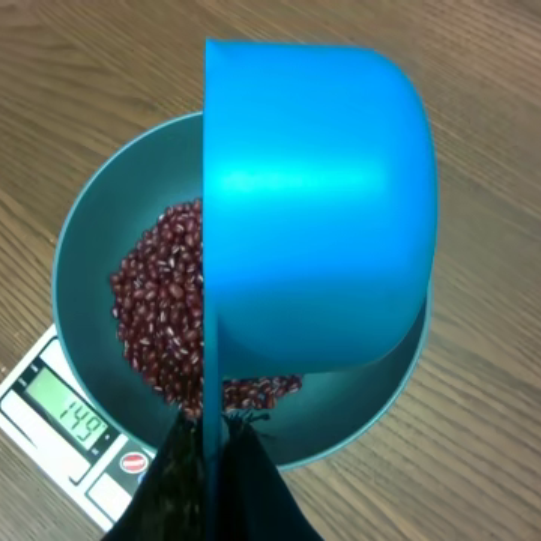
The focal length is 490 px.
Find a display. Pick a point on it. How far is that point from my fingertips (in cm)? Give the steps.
Where the fingertips would meet: at (224, 447), depth ≈ 9.5 cm
Display: at (65, 406), depth ≈ 28.3 cm
Forward = object depth - fingertip depth = 28.3 - 9.5 = 18.8 cm
Right of the fingertips ≈ -9.3 cm
Down from the fingertips ≈ 4.6 cm
Distance = sqrt(forward^2 + right^2 + down^2) = sqrt(18.8^2 + (-9.3)^2 + 4.6^2) = 21.5 cm
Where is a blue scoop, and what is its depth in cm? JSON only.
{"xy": [322, 173], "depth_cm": 8.5}
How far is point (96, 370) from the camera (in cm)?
22.0
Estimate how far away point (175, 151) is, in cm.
25.0
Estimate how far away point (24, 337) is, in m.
0.31
